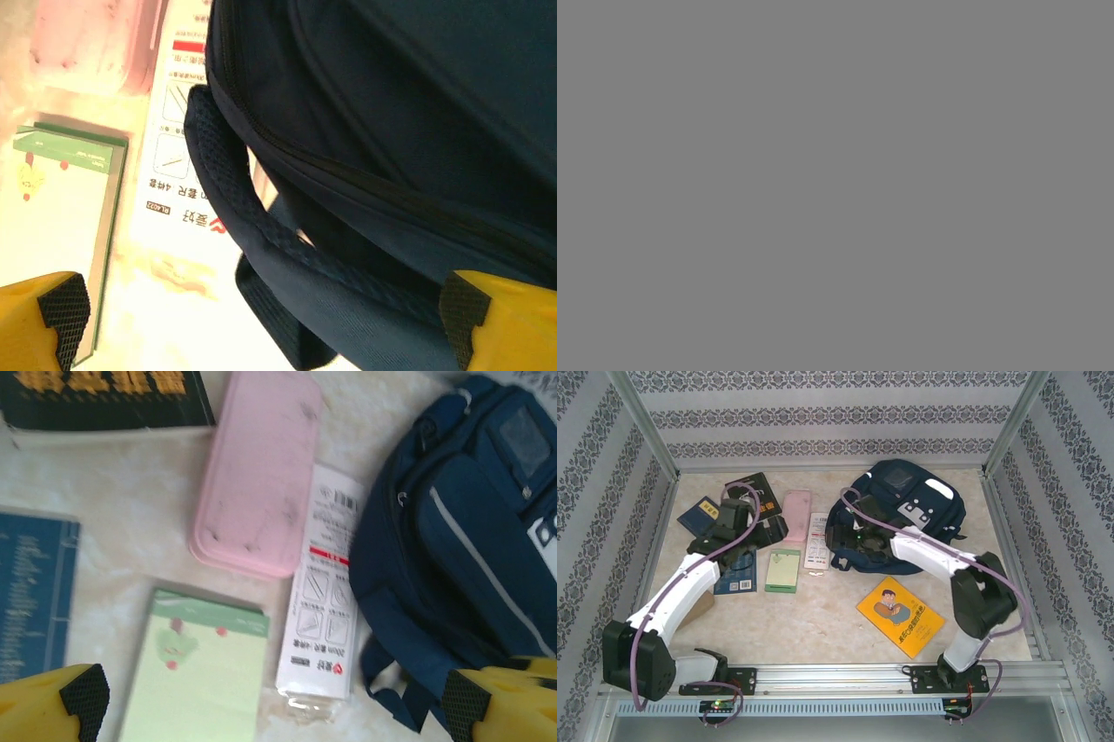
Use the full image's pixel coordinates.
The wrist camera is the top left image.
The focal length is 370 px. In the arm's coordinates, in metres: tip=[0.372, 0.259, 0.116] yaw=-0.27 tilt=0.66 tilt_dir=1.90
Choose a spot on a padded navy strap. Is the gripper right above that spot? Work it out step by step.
Padded navy strap: pixel (244, 203)
Spot straight below the gripper: (301, 264)
Gap right in the image ≈ -0.023 m
Gap up in the image ≈ 0.020 m
Image right, in the arm's axes = (cos(yaw), sin(yaw)) = (cos(-0.27), sin(-0.27)) = (0.964, -0.267)
Image up, in the arm's axes = (-sin(yaw), cos(yaw)) = (0.267, 0.964)
Move = gap right · image right + gap up · image up = -0.023 · (0.964, -0.267) + 0.020 · (0.267, 0.964) = (-0.017, 0.025) m
New position = tip + move = (0.372, 0.259) + (-0.017, 0.025) = (0.355, 0.284) m
Length of the move = √((-0.017)² + 0.025²) = 0.030 m
Lined up (within 0.02 m)? 0.030 ≥ 0.02, so no
